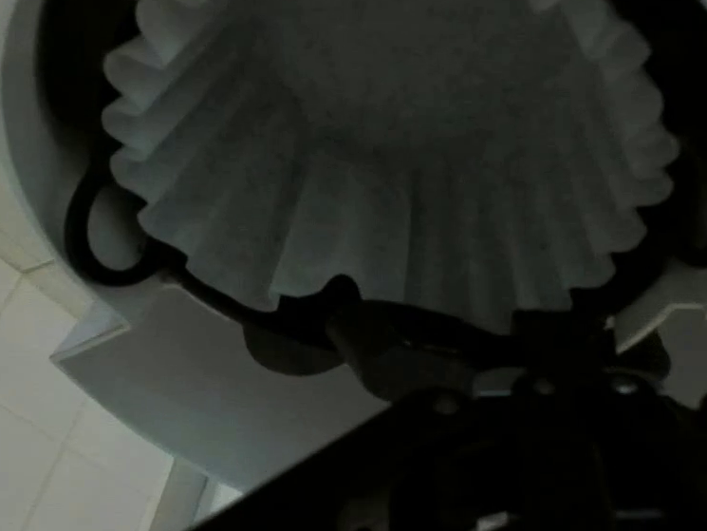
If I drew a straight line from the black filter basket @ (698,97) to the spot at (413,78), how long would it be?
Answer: ~3.5 in
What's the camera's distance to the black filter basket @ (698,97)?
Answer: ~4.7 in
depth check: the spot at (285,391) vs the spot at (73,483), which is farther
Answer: the spot at (73,483)
